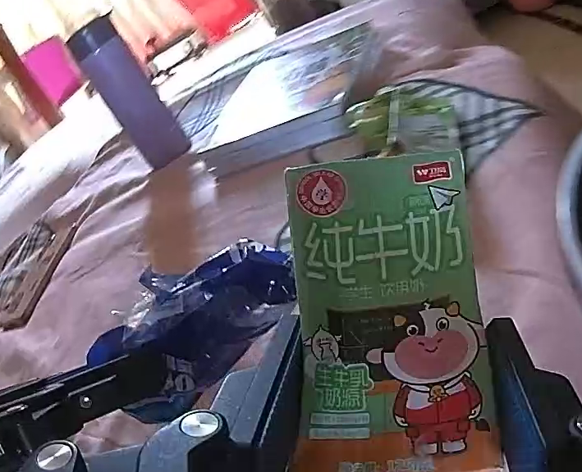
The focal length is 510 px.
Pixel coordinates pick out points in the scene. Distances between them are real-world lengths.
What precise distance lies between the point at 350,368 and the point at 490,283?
121mm

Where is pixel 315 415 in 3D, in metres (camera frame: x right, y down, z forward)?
(0.004, 0.039, 0.106)

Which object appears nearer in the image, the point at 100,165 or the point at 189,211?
the point at 189,211

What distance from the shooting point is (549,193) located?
22.1 centimetres

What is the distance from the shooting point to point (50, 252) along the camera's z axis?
0.58 m

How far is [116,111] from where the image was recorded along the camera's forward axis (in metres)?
0.53

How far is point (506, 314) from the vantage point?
0.19m

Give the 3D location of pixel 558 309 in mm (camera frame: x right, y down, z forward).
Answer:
(103, 30, 176)

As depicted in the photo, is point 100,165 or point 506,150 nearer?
point 506,150

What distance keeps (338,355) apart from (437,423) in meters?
0.03

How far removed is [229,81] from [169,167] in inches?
6.28

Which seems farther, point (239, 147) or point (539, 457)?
point (239, 147)

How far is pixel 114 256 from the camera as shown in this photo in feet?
1.52

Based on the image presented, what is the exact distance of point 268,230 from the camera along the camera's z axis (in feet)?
1.15

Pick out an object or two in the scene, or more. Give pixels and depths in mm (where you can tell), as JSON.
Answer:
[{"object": "bin", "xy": [579, 276], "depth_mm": 166}, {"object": "green milk carton", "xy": [387, 317], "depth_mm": 106}, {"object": "wrapper", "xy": [210, 301]}]

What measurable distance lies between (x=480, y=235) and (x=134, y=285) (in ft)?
0.93

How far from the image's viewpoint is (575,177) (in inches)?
7.90

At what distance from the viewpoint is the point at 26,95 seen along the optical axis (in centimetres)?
209.8
